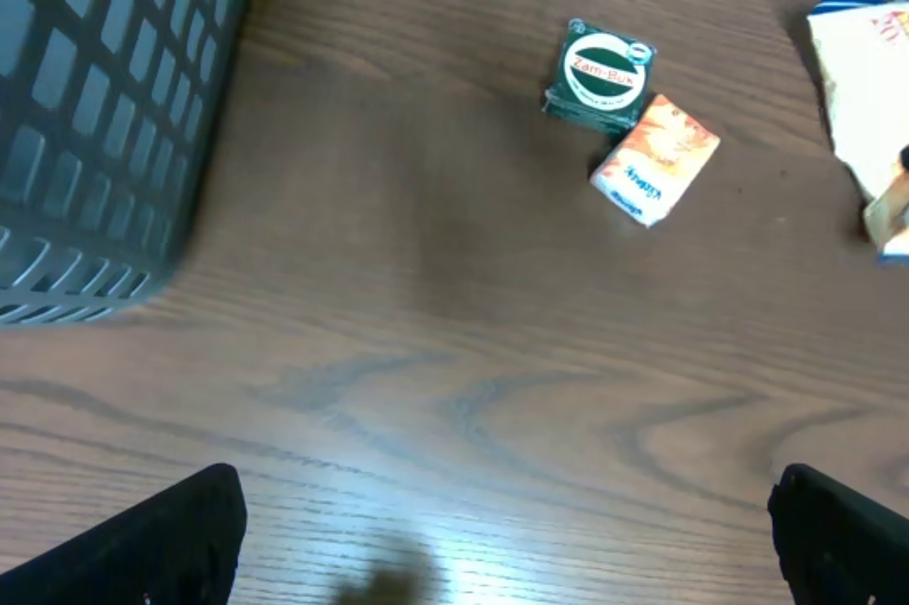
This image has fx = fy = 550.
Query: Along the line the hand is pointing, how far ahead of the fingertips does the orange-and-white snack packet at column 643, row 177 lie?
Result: 28.3 cm
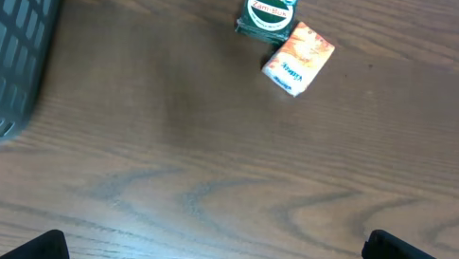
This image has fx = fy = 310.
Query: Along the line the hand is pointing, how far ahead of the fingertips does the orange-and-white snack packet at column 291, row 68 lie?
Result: 28.3 cm
